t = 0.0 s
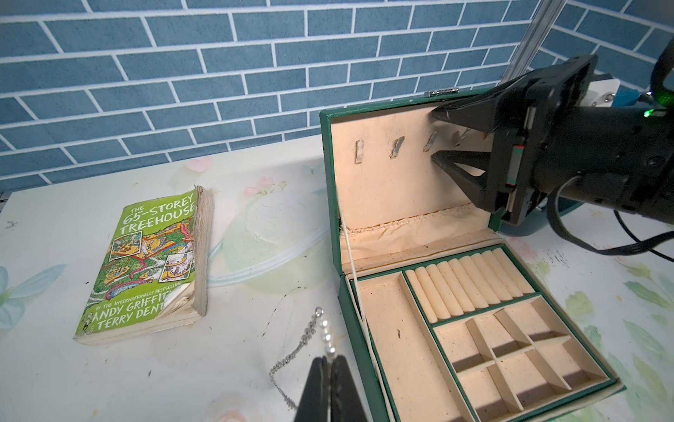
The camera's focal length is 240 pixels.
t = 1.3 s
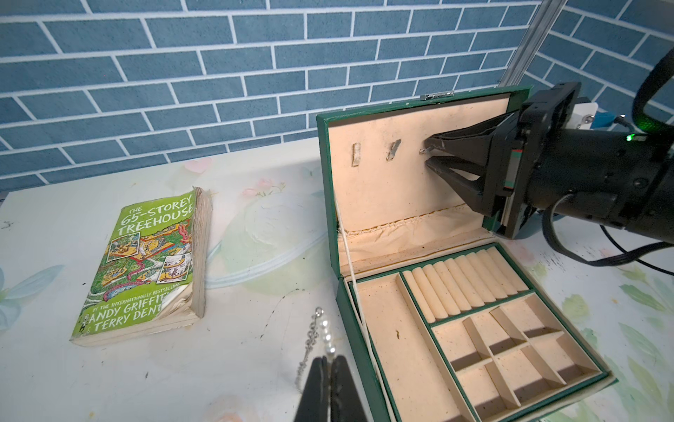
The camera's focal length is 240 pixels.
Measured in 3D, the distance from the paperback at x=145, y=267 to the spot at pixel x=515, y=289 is 45.8 cm.
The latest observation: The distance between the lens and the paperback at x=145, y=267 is 30.4 cm.
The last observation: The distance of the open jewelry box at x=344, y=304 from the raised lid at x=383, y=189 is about 12.7 cm.
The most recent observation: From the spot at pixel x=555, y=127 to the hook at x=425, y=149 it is 10.0 cm.
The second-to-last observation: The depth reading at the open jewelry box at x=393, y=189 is 25.3 cm.
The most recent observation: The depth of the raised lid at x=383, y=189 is 25.3 cm.
